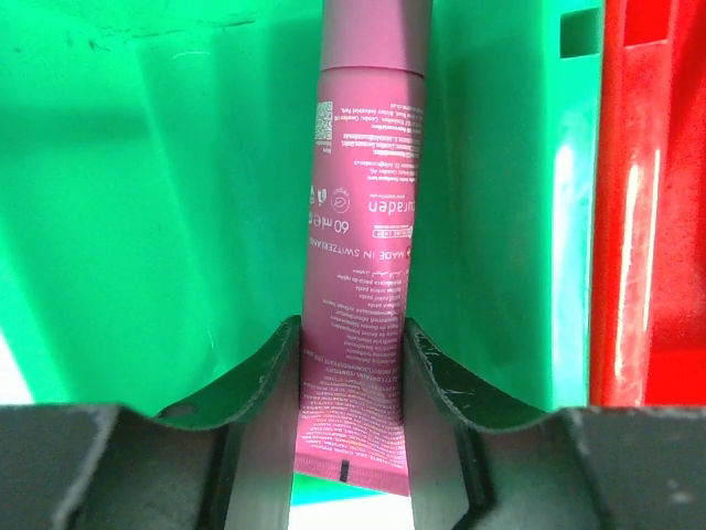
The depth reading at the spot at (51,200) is 0.106 m.
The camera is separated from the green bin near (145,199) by 0.141 m.
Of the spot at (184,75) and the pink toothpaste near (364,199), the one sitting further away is the spot at (184,75).
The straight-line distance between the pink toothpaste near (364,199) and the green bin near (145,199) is 0.077 m.
